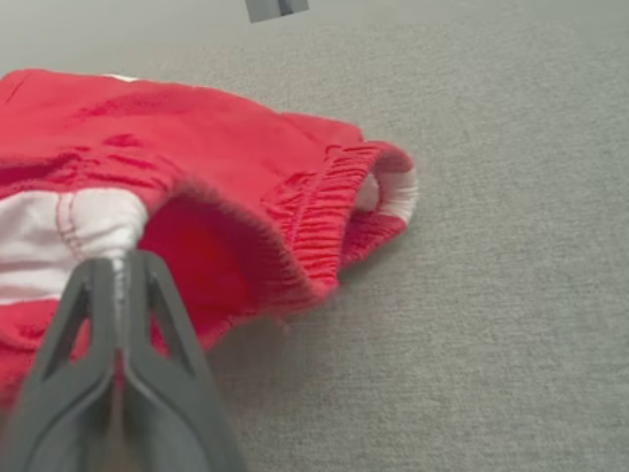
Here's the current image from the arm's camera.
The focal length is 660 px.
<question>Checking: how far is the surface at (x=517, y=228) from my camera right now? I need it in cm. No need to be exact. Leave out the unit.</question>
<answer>27</answer>
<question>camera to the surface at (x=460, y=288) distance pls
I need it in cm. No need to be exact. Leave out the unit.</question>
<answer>25</answer>
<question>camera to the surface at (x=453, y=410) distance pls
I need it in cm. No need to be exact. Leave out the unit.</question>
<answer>22</answer>
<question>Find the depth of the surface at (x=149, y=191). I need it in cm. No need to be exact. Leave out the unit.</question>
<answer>11</answer>
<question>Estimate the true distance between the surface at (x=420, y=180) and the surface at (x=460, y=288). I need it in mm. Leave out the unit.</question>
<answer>60</answer>
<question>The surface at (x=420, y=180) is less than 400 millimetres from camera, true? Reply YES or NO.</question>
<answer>YES</answer>
